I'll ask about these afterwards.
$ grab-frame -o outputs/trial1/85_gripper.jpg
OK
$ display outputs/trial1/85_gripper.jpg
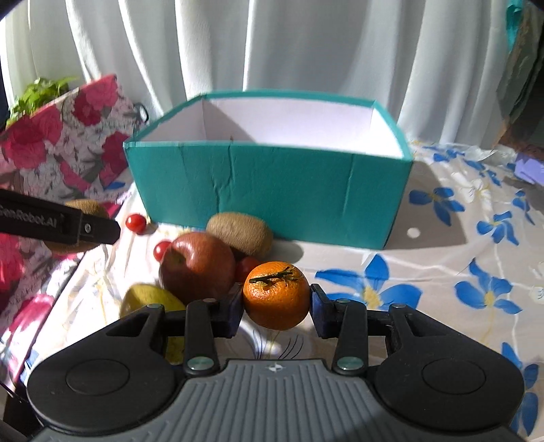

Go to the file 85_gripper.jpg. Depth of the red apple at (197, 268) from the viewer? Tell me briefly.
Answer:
The red apple at (197, 268) sits about 187 mm away.
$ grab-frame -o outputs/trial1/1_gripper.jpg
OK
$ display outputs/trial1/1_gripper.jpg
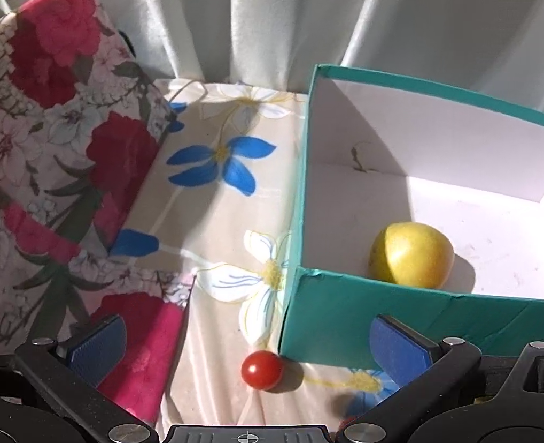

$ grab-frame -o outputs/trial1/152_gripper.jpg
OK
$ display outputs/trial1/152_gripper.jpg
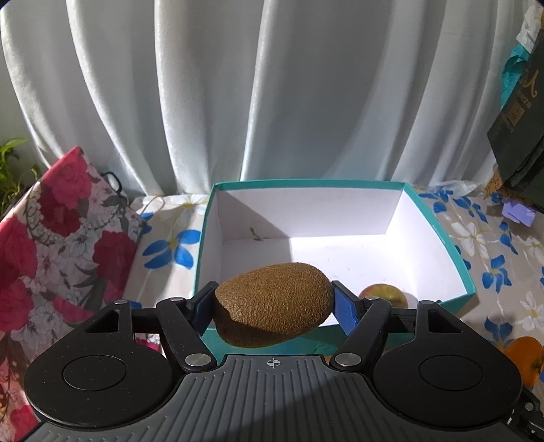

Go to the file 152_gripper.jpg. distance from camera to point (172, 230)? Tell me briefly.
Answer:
I'd say 415 mm.
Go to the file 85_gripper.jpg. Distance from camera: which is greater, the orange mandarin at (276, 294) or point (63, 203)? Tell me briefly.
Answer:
point (63, 203)
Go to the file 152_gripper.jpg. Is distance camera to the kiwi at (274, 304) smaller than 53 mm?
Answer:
No
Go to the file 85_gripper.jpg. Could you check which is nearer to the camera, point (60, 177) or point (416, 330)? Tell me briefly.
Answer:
Point (416, 330) is closest.
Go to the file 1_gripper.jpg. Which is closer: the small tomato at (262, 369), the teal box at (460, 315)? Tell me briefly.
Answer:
Pretty sure it's the teal box.
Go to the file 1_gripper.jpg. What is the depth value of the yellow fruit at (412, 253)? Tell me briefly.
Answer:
Roughly 263 mm.
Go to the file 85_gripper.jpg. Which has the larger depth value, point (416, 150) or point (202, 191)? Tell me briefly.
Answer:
The more distant is point (416, 150).
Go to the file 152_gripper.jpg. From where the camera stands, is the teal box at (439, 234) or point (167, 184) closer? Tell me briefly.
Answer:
That would be the teal box at (439, 234).
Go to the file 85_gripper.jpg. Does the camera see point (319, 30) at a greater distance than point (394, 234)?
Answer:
Yes
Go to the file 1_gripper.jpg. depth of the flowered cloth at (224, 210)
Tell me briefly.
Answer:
Roughly 346 mm.
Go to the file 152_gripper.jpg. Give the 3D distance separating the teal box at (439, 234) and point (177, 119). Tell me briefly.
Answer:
Around 418 mm.
